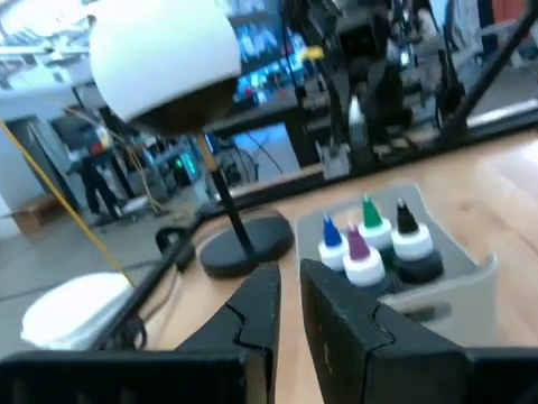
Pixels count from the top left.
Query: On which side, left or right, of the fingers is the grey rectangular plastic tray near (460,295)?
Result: Right, as far as I can tell.
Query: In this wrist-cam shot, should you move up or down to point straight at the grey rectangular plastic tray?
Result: Go down.
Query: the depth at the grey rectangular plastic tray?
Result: Maybe 0.241 m.
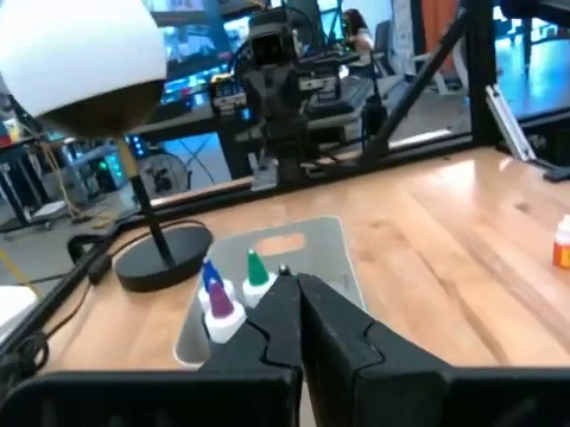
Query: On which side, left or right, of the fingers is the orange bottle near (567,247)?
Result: Right, as far as I can tell.
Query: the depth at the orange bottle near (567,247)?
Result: Maybe 0.348 m.
